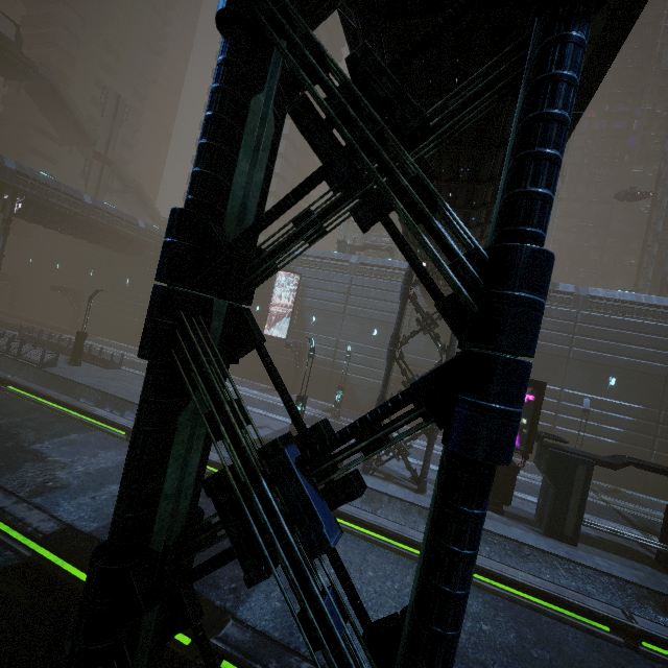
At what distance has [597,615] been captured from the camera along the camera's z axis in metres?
10.1

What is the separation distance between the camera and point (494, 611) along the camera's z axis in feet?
33.2

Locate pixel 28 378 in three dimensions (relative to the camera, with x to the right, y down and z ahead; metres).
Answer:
(-19.05, 2.77, 20.84)

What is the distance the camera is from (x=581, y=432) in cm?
2452

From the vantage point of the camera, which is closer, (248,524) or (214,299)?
(248,524)

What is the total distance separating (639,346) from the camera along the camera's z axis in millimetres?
23953

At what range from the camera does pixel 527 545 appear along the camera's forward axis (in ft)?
40.9

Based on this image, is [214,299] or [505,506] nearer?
[214,299]

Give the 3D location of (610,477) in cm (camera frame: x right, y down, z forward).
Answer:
(1972, 1025, 2386)

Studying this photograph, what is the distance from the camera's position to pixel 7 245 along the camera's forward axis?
152 feet

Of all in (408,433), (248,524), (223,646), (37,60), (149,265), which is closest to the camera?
(248,524)

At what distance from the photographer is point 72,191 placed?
30.2 meters

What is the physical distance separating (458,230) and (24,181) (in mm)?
37325

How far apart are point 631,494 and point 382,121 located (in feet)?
101

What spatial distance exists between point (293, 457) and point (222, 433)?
1.91 feet

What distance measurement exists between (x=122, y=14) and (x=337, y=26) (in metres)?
35.4

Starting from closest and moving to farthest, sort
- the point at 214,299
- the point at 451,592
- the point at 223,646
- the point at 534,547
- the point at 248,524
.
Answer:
the point at 451,592, the point at 248,524, the point at 214,299, the point at 223,646, the point at 534,547

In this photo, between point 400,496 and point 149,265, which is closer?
point 400,496

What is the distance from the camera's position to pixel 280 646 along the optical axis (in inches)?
264

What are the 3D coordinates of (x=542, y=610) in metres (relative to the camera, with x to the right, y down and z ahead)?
(6.51, 8.63, 10.45)

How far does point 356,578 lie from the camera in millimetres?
10195

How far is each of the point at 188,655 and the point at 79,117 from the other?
55.1m

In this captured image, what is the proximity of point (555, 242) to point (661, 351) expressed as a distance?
4302 cm
